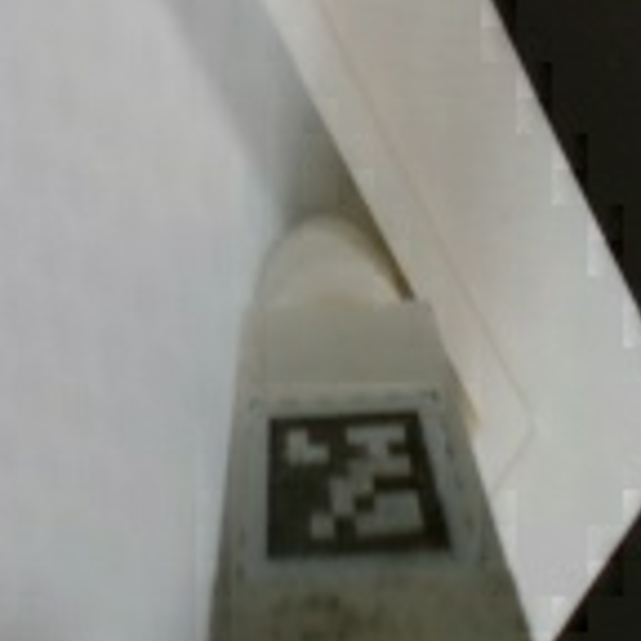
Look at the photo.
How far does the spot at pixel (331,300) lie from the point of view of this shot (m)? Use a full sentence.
The photo places the spot at pixel (331,300) at a depth of 0.120 metres.
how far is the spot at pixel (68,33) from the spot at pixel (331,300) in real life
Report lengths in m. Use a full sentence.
Measured in 3D, the distance from the spot at pixel (331,300) to the spot at pixel (68,33) is 0.061 metres.
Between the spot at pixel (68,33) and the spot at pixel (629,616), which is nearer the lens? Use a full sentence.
When the spot at pixel (629,616) and the spot at pixel (68,33) are compared by distance to the camera, the closer is the spot at pixel (68,33).
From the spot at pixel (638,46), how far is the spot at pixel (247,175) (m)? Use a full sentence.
distance from the spot at pixel (638,46) to the spot at pixel (247,175) is roughly 0.080 metres
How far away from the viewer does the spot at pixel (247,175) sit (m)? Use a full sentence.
From the look of it, the spot at pixel (247,175) is 0.142 metres from the camera.
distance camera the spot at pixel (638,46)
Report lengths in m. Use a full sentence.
The distance from the camera to the spot at pixel (638,46) is 0.144 metres.
